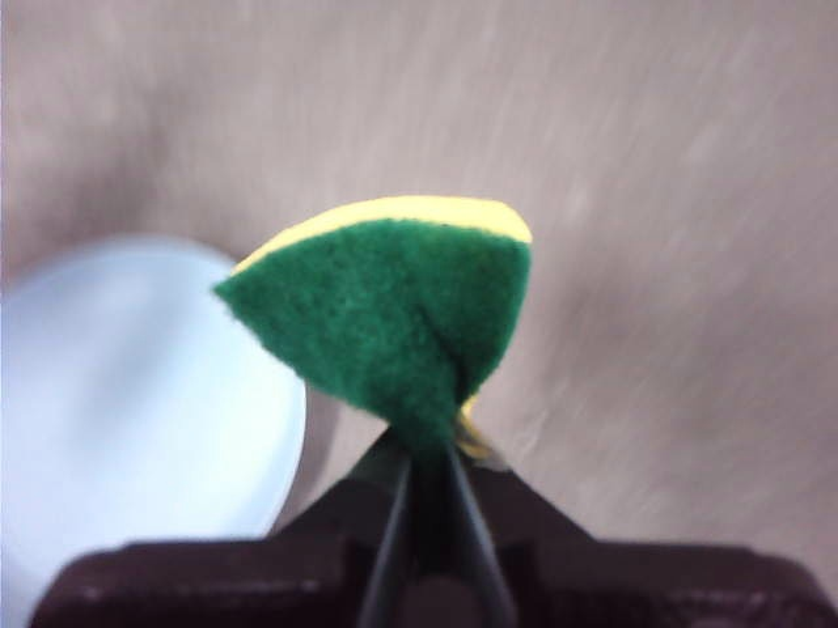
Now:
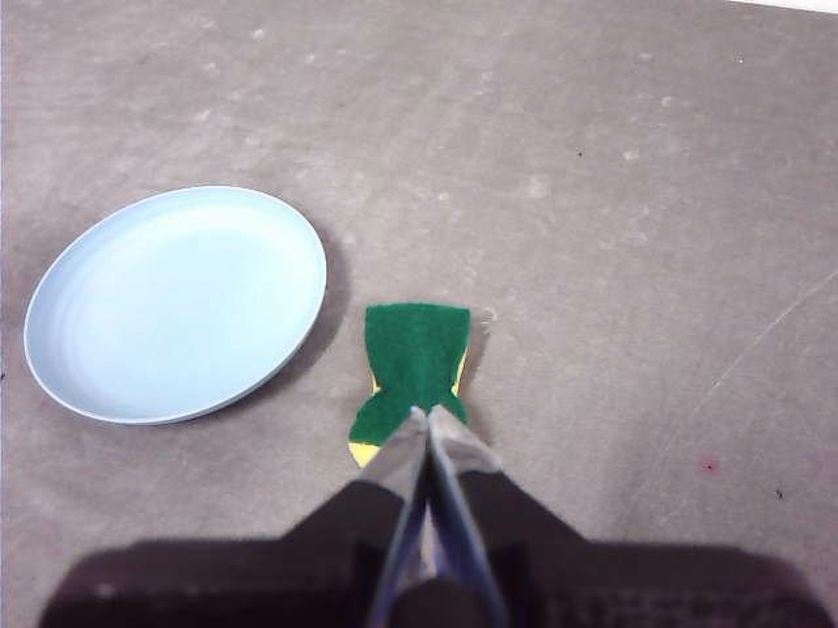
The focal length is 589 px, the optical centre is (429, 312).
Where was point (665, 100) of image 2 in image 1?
[752, 38]
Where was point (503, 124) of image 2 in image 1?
[529, 92]
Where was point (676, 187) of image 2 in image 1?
[777, 187]
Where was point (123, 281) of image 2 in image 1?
[33, 392]
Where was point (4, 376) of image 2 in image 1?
out of view
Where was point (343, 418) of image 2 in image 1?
hidden
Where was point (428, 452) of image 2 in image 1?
on the gripper
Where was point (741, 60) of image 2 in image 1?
out of view
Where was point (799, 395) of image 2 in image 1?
out of view
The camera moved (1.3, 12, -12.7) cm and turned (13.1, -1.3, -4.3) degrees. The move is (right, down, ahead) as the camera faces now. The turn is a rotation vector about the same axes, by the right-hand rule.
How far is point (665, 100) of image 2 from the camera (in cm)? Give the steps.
Match in image 1: (752, 38)
Lens distortion: small
With the camera's turn undone = (752, 38) rotated by (-13.1, 1.3, 4.3) degrees = (760, 209)
Disparity in y = 209 − 100 = 109 px
Pixels from centre = 209 − 312 = -103 px
Depth = (focal length × move down − pixels from centre × move ahead) ÷ disparity = (589 × 12 − (-103) × (-12.7)) ÷ 109 = (7068 − 1308.1) ÷ 109 = 5759.9 ÷ 109 = 52.8 cm
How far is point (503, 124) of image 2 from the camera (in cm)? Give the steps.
Match in image 1: (529, 92)
Lens distortion: small
With the camera's turn undone = (529, 92) rotated by (-13.1, 1.3, 4.3) degrees = (548, 243)
Disparity in y = 243 − 124 = 119 px
Pixels from centre = 243 − 312 = -69 px
Depth = (focal length × move down − pixels from centre × move ahead) ÷ disparity = (589 × 12 − (-69) × (-12.7)) ÷ 119 = (7068 − 876.3) ÷ 119 = 6191.7 ÷ 119 = 52.0 cm
